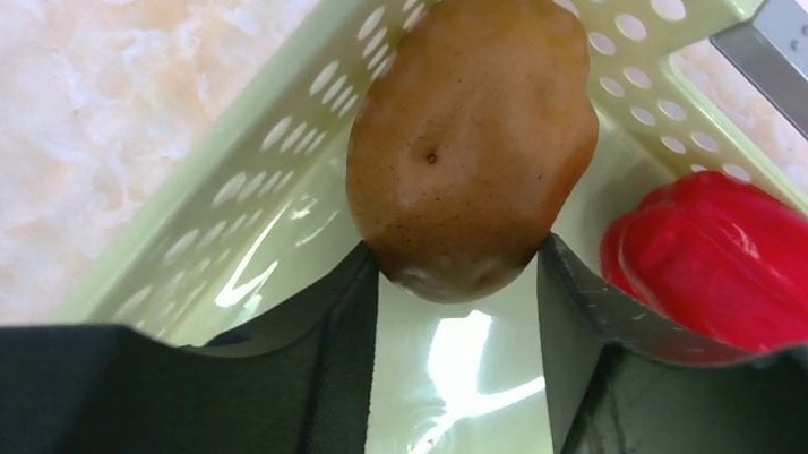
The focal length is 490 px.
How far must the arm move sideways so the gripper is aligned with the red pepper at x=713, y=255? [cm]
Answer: Right 7.2 centimeters.
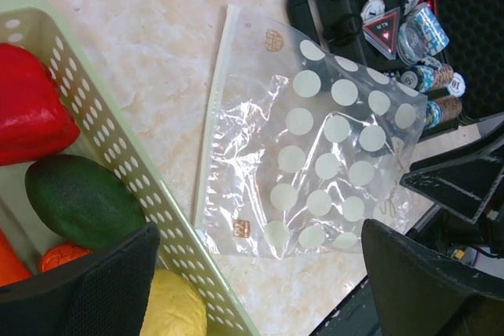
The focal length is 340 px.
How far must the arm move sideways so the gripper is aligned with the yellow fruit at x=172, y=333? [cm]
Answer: Left 6.1 centimeters.
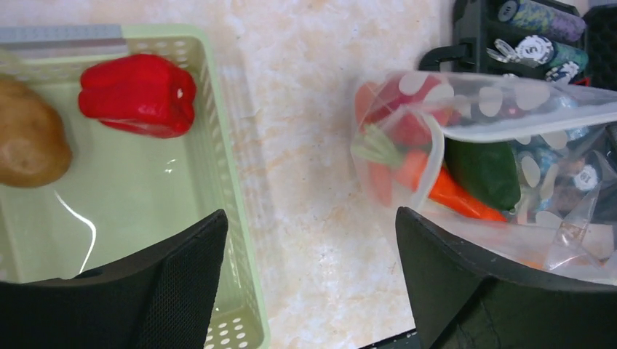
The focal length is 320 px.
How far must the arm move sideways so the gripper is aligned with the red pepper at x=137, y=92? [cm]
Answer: Left 14.7 centimeters.
